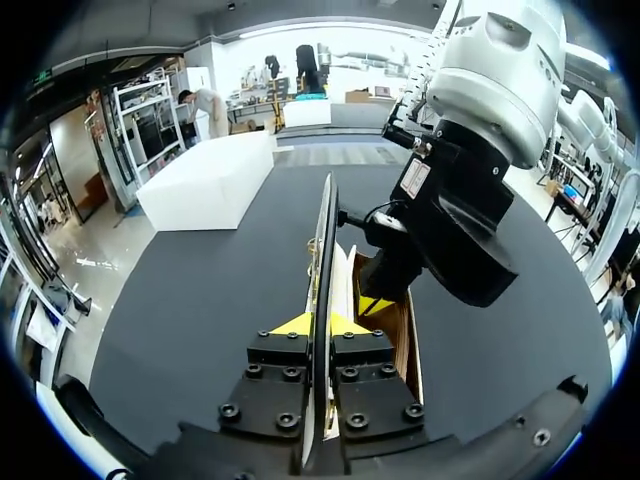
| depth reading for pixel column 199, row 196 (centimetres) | 43.3 |
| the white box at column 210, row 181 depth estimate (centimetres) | 40.8 |
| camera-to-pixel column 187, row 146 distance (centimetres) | 303.1 |
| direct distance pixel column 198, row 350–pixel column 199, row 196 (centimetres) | 33.6 |
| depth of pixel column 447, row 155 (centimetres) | 10.5 |
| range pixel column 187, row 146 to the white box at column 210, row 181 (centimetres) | 373.0 |
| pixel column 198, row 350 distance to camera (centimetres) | 26.7 |
